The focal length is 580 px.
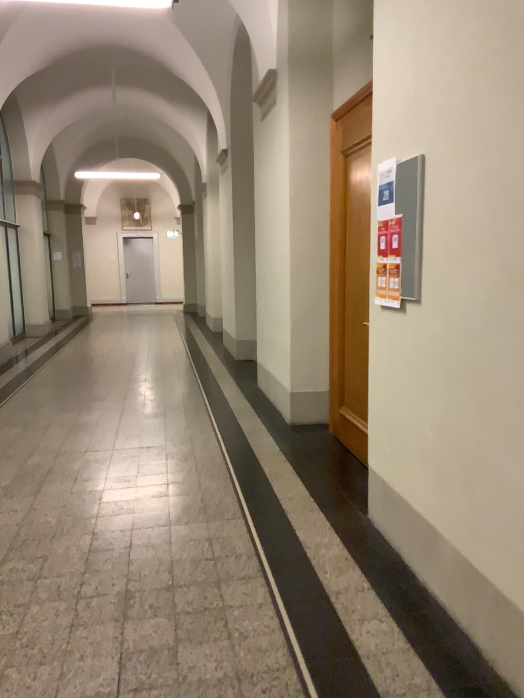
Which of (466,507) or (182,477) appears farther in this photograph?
(182,477)

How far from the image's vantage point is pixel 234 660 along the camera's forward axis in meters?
2.06

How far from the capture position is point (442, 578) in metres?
2.33

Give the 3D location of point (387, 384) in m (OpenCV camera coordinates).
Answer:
(0.63, 0.22, 2.88)

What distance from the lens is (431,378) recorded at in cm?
239

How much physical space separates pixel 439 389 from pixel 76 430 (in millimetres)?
3371

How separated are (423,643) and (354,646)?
0.83 ft

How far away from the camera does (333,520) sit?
3117mm

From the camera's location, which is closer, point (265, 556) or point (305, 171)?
point (265, 556)

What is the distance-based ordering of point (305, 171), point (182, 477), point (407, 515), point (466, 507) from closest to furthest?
point (466, 507) < point (407, 515) < point (182, 477) < point (305, 171)

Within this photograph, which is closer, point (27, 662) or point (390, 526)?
point (27, 662)

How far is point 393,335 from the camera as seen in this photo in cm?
279

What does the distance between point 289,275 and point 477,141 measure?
3.00m

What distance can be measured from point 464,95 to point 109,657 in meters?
2.36

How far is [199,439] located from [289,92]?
291 cm

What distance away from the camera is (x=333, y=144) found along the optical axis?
14.1ft

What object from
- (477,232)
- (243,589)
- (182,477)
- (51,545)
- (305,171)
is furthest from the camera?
(305,171)

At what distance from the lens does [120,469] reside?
393 cm

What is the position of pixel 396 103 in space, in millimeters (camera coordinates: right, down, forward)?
(602, -1062, 2572)

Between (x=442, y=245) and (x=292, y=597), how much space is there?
5.13 feet

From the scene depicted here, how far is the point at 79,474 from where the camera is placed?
12.6 ft

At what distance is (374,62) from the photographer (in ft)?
9.12

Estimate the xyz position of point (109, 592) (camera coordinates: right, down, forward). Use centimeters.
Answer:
(-65, 108, 248)
